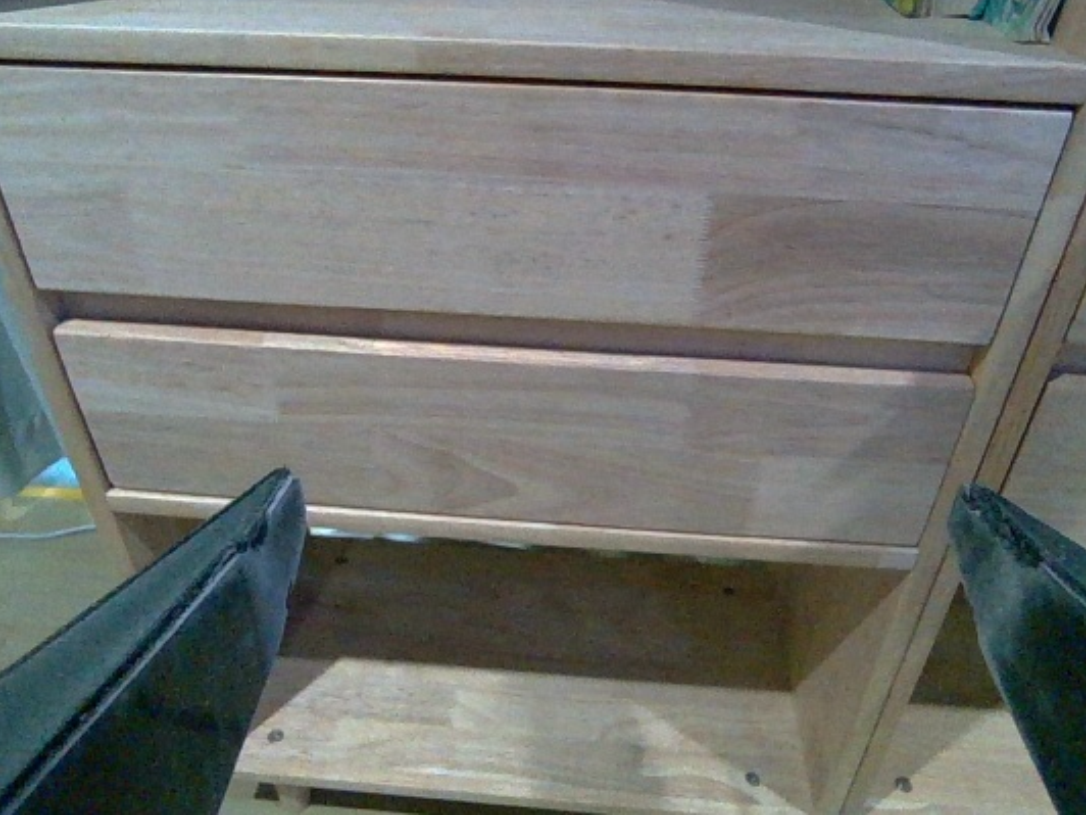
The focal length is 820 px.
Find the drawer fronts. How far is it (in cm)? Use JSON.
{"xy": [513, 193], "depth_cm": 42.1}
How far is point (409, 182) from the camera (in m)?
0.424
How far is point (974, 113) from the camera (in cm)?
37.9
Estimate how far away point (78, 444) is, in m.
0.554
